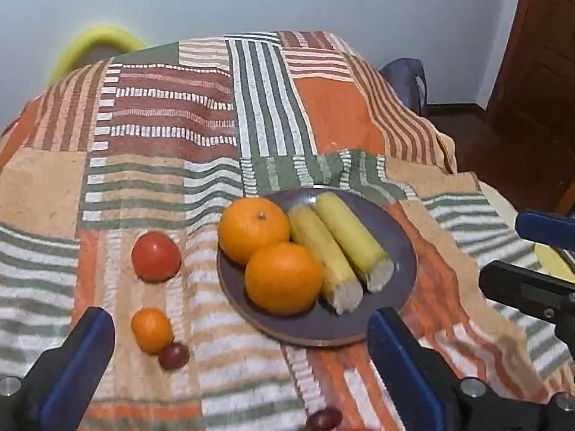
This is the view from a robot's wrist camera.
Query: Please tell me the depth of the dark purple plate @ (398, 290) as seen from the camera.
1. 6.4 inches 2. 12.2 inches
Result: 2.
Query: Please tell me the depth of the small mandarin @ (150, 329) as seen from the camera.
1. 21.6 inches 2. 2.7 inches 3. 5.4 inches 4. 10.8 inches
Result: 4.
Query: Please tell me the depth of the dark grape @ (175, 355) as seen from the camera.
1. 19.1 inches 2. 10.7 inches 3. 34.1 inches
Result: 2.
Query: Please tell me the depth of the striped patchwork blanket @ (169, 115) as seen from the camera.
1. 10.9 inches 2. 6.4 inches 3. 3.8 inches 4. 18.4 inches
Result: 4.
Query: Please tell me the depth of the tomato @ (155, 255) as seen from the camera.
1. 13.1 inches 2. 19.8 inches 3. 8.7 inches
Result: 1.
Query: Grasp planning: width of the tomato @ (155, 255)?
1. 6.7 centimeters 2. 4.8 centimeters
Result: 2.
